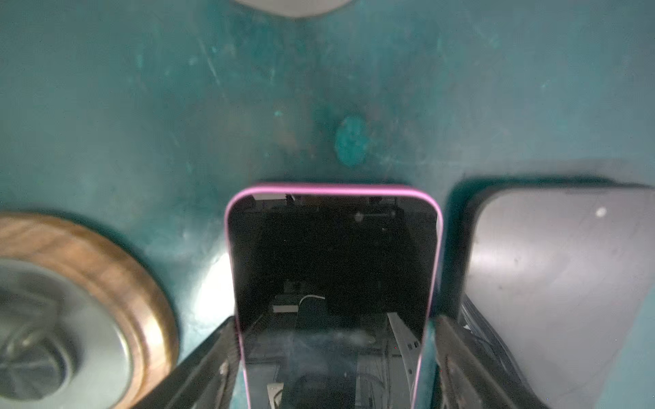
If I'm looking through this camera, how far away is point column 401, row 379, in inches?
3.8
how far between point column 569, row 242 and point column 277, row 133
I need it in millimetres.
116
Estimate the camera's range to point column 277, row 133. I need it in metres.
0.080
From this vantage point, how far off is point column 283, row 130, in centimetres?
8.0
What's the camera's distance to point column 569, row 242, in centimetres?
8.7
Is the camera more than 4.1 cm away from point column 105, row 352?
yes
